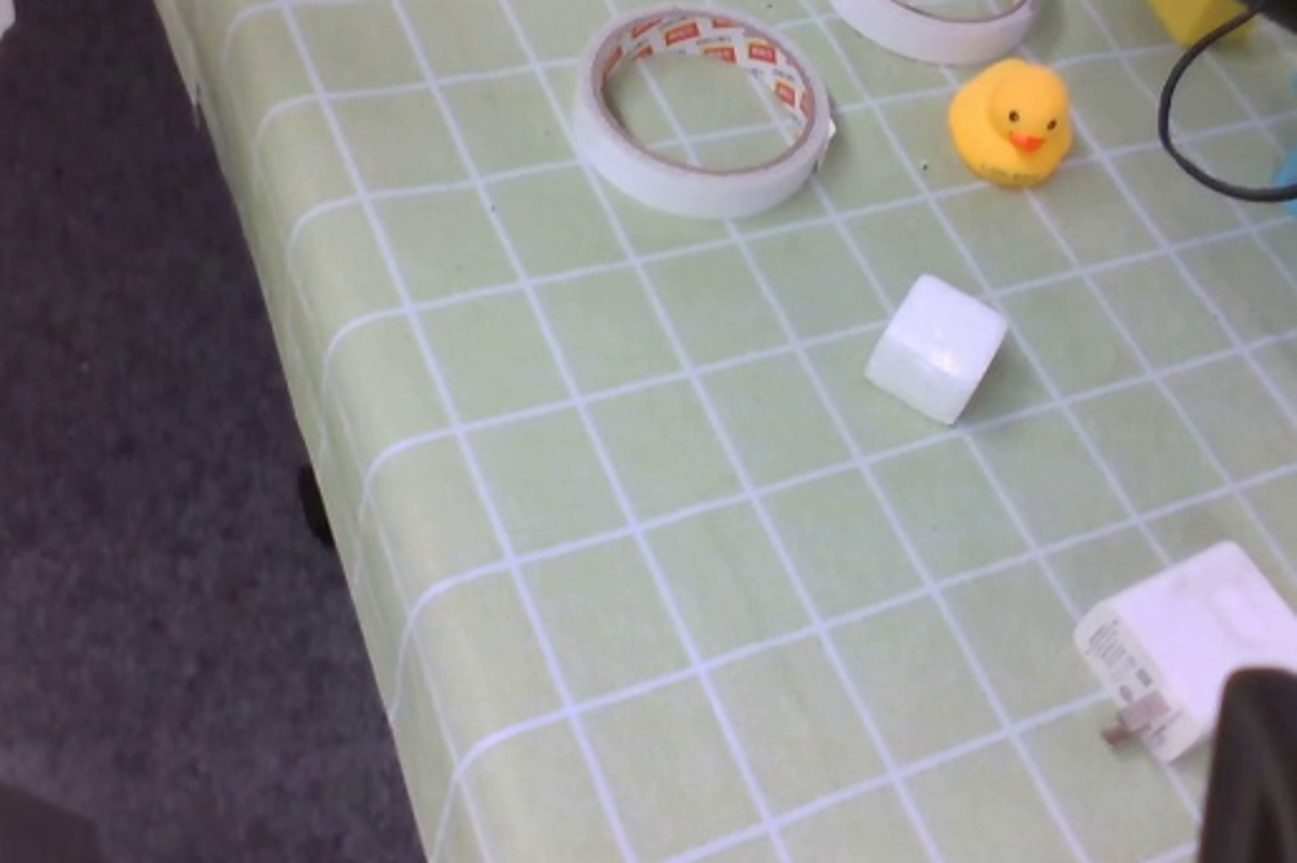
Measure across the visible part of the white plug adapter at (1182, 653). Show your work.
Real size ≈ 6.1 cm
Edges: (1111, 698), (1277, 594)
Size in pixels = sqrt((1277 - 1111)^2 + (698 - 594)^2) = 196 px
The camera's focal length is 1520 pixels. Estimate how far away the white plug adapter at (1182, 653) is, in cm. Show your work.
Depth = focal length * real size / size in pixels = 1520 * 6.1 / 196 = 47.3 cm
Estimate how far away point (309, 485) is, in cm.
132.1
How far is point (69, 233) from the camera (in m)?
1.43
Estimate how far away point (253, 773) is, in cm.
117.2
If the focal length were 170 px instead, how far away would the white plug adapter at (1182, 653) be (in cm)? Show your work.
Depth = focal length * real size / size in pixels = 170 * 6.1 / 196 = 5.3 cm
